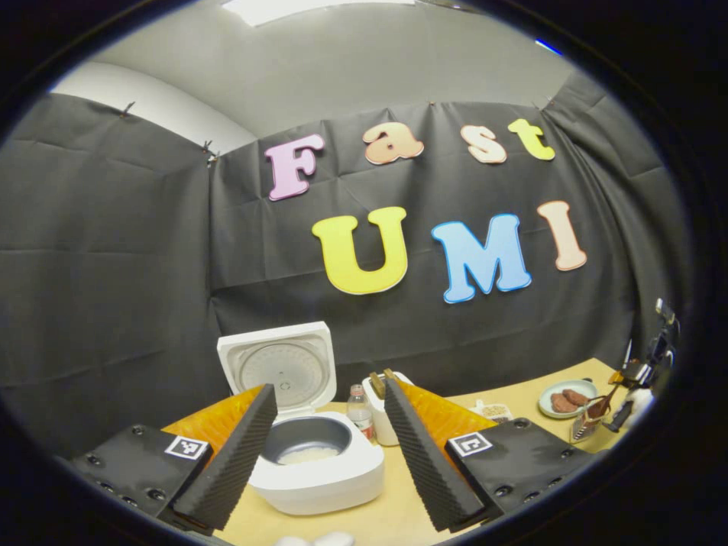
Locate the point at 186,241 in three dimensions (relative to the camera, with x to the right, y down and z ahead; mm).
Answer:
(-804, -169, 890)

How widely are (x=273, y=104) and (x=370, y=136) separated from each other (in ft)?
7.470

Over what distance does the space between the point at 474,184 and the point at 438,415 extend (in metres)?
1.010

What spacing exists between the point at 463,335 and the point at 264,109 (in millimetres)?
3308

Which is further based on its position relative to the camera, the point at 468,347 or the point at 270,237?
the point at 270,237

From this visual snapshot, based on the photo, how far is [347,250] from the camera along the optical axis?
36.10 inches

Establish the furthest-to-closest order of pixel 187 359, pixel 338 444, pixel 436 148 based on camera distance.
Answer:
pixel 436 148 > pixel 187 359 > pixel 338 444

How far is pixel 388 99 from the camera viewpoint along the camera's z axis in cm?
218.7

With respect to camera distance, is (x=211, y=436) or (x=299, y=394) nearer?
(x=211, y=436)

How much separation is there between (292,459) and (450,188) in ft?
3.728

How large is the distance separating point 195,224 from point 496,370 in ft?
5.064

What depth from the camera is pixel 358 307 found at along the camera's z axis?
913 mm

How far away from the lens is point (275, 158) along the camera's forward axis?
103.3 centimetres

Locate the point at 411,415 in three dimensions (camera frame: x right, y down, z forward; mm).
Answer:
(26, 78, 99)

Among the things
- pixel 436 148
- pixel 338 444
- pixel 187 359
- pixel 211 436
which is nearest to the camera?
pixel 211 436

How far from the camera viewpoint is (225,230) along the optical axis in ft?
3.374

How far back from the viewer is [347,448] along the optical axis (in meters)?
0.355

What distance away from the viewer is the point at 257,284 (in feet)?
3.193

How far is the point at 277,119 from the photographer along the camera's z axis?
2.444 metres

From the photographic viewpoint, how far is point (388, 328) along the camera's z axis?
89.3cm

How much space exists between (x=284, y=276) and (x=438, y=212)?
2.232 ft

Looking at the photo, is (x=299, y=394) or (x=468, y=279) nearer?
(x=299, y=394)

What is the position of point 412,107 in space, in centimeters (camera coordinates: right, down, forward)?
(28.9, -93.9, 94.6)
